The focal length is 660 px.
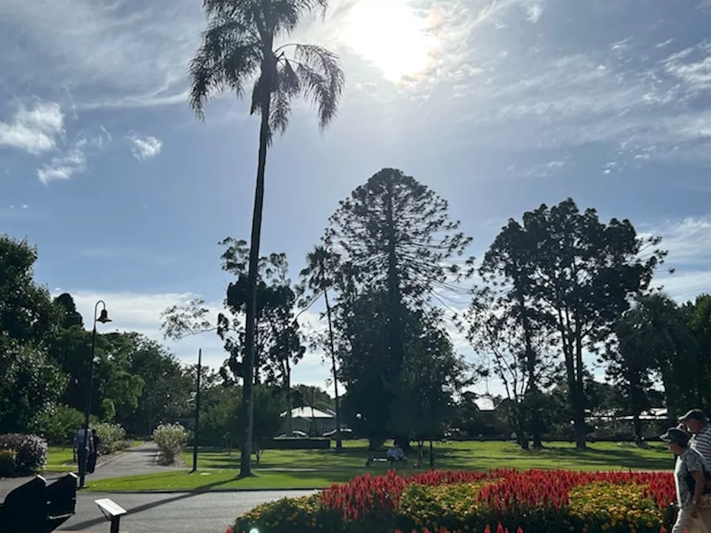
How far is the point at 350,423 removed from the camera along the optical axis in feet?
173

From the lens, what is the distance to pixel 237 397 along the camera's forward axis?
35624mm

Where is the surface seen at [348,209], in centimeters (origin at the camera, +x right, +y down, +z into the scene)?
(-58, -461, 5343)

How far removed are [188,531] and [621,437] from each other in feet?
231

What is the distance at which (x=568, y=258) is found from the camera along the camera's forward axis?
57.8 meters

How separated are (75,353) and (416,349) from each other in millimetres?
36326

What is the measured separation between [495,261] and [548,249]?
490 cm

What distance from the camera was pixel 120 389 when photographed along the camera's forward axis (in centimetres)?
5938

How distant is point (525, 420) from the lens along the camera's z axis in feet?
180

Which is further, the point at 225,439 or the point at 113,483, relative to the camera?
the point at 225,439

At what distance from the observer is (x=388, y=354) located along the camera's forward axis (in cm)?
5082

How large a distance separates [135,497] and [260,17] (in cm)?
1720

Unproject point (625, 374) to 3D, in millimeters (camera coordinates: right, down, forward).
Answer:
(21595, 8695, 54241)

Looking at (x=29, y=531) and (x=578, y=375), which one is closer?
(x=29, y=531)

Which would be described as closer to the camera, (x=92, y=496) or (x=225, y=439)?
(x=92, y=496)

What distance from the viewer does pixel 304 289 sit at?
6397 cm

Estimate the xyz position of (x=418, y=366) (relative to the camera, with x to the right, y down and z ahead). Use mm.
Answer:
(3131, 4946, 33142)

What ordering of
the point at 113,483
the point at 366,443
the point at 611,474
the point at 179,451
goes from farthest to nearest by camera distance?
the point at 366,443
the point at 179,451
the point at 113,483
the point at 611,474

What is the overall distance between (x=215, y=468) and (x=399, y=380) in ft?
36.4

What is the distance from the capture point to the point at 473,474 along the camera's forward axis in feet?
41.1

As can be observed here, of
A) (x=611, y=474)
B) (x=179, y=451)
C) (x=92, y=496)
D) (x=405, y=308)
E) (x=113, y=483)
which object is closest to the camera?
(x=611, y=474)

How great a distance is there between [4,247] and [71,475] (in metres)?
27.1

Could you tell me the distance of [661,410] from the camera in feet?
227
